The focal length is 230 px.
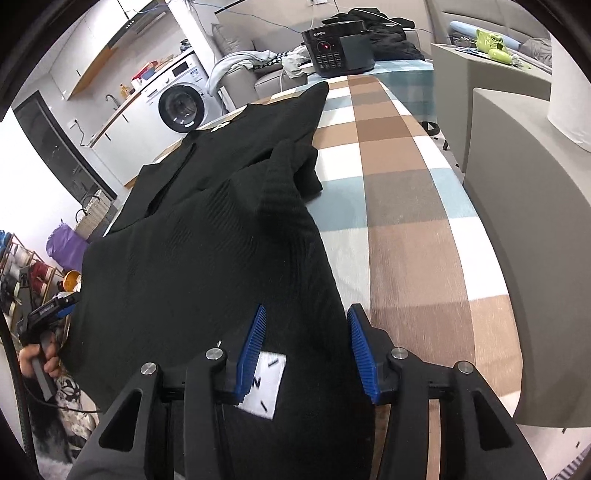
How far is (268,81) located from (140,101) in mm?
1413

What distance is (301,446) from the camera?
0.082 metres

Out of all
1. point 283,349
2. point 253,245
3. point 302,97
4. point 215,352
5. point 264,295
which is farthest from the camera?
point 302,97

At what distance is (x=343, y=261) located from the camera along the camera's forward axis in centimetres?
17.3

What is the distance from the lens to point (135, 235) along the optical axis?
0.288m

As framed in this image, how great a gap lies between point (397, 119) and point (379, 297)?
0.268 metres

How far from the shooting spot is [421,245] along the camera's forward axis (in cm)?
15.5

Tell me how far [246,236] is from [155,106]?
7.885 feet

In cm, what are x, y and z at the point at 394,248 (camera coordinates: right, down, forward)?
(7.5, 0.6, 16.2)

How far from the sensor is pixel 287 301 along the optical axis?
0.459 ft

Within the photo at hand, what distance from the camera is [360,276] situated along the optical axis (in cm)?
16.0

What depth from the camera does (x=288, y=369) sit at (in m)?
0.113

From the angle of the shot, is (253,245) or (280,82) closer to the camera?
(253,245)

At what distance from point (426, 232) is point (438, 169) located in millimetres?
86

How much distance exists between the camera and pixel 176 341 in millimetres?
155

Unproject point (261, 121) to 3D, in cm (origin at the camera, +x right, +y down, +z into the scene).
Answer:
(-6.7, -23.0, 39.7)

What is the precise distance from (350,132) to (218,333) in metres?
0.290

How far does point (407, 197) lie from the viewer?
18.7cm

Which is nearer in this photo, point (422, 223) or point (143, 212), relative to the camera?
point (422, 223)

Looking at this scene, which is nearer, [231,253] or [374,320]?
[374,320]

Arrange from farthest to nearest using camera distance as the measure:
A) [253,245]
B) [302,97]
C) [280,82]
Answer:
[280,82], [302,97], [253,245]

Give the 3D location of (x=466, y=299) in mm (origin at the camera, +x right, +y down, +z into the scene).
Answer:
(114, 39, 117)

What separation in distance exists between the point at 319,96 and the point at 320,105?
28 millimetres
